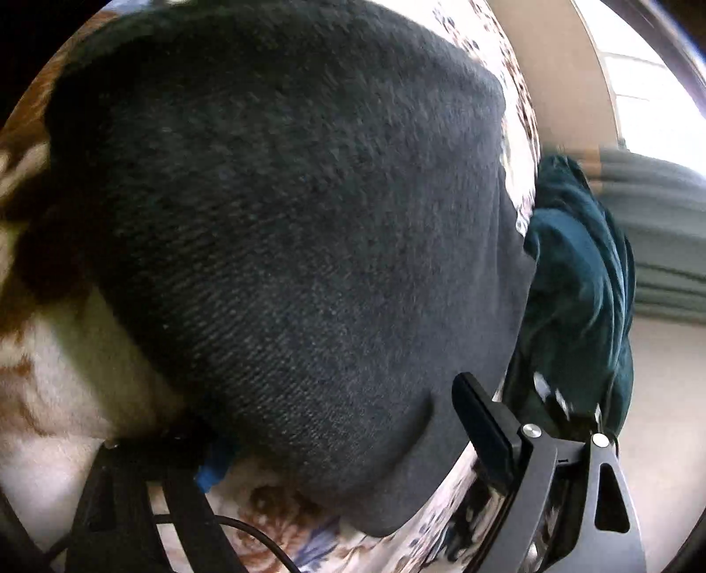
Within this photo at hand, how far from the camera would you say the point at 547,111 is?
2.784ft

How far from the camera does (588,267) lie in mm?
347

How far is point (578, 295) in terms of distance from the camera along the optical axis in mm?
357
